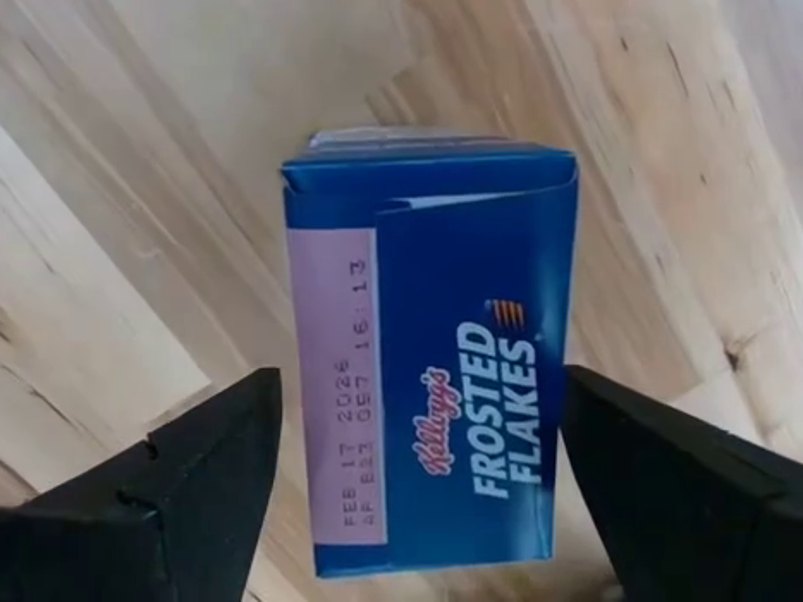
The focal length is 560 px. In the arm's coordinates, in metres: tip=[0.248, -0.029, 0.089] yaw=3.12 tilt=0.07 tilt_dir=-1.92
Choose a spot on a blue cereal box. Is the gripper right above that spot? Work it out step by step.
Blue cereal box: at (434, 214)
Spot straight below the gripper: (427, 388)
Gap right in the image ≈ -0.002 m
Gap up in the image ≈ 0.037 m
Image right, in the arm's axes = (cos(yaw), sin(yaw)) = (cos(3.12), sin(3.12)) = (-1.000, 0.022)
Image up, in the arm's axes = (-sin(yaw), cos(yaw)) = (-0.022, -1.000)
Move = gap right · image right + gap up · image up = -0.002 · (-1.000, 0.022) + 0.037 · (-0.022, -1.000) = (0.001, -0.037) m
Goal = tip + move = (0.248, -0.029) + (0.001, -0.037) = (0.249, -0.066) m
Distance to move = √(0.001² + (-0.037)²) = 0.037 m
Lined up (within 0.02 m)? 0.037 ≥ 0.02, so no
